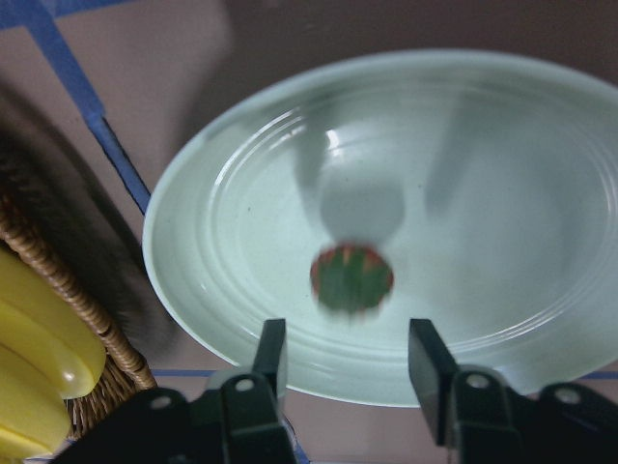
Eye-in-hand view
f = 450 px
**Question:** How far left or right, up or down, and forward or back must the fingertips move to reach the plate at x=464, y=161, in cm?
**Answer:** 3.6 cm right; 6.2 cm up; 0.0 cm back

